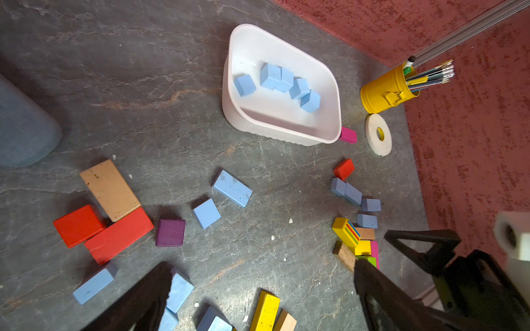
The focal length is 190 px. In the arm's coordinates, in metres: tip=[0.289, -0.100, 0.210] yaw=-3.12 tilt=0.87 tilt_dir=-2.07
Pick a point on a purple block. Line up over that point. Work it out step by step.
Purple block: pixel (170, 236)
Where the gripper would land: (190, 235)
Error right in the image ≈ -0.029 m
Error up in the image ≈ 0.003 m
Image right, in the arm's axes = (cos(yaw), sin(yaw)) = (cos(-3.12), sin(-3.12)) = (-1.000, -0.022)
Image up, in the arm's axes = (-sin(yaw), cos(yaw)) = (0.022, -1.000)
Move = error right * image right + error up * image up = -0.029 * (-1.000, -0.022) + 0.003 * (0.022, -1.000) = (0.029, -0.002) m
New position = tip + move = (0.289, -0.100) + (0.029, -0.002) = (0.318, -0.102) m
Distance to move = sqrt(0.029^2 + (-0.002)^2) = 0.029 m
Lined up before the move (within 0.02 m)? 0.029 >= 0.02, so no
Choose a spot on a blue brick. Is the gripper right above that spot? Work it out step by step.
Blue brick: pixel (100, 279)
Where the gripper would land: (190, 235)
Error right in the image ≈ -0.089 m
Error up in the image ≈ -0.033 m
Image right, in the arm's axes = (cos(yaw), sin(yaw)) = (cos(-3.12), sin(-3.12)) = (-1.000, -0.022)
Image up, in the arm's axes = (-sin(yaw), cos(yaw)) = (0.022, -1.000)
Move = error right * image right + error up * image up = -0.089 * (-1.000, -0.022) + (-0.033) * (0.022, -1.000) = (0.088, 0.035) m
New position = tip + move = (0.289, -0.100) + (0.088, 0.035) = (0.377, -0.065) m
Distance to move = sqrt(0.088^2 + 0.035^2) = 0.095 m
Lined up (within 0.02 m)? 0.095 >= 0.02, so no
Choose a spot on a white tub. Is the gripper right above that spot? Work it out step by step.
White tub: pixel (265, 113)
Where the gripper would land: (190, 235)
Error right in the image ≈ 0.121 m
Error up in the image ≈ 0.207 m
Image right, in the arm's axes = (cos(yaw), sin(yaw)) = (cos(-3.12), sin(-3.12)) = (-1.000, -0.022)
Image up, in the arm's axes = (-sin(yaw), cos(yaw)) = (0.022, -1.000)
Move = error right * image right + error up * image up = 0.121 * (-1.000, -0.022) + 0.207 * (0.022, -1.000) = (-0.116, -0.210) m
New position = tip + move = (0.289, -0.100) + (-0.116, -0.210) = (0.173, -0.310) m
Distance to move = sqrt((-0.116)^2 + (-0.210)^2) = 0.240 m
Lined up (within 0.02 m)? 0.240 >= 0.02, so no
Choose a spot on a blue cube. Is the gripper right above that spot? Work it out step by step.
Blue cube: pixel (245, 86)
Where the gripper would land: (190, 235)
Error right in the image ≈ 0.068 m
Error up in the image ≈ 0.235 m
Image right, in the arm's axes = (cos(yaw), sin(yaw)) = (cos(-3.12), sin(-3.12)) = (-1.000, -0.022)
Image up, in the arm's axes = (-sin(yaw), cos(yaw)) = (0.022, -1.000)
Move = error right * image right + error up * image up = 0.068 * (-1.000, -0.022) + 0.235 * (0.022, -1.000) = (-0.063, -0.236) m
New position = tip + move = (0.289, -0.100) + (-0.063, -0.236) = (0.226, -0.336) m
Distance to move = sqrt((-0.063)^2 + (-0.236)^2) = 0.244 m
Lined up (within 0.02 m)? 0.244 >= 0.02, so no
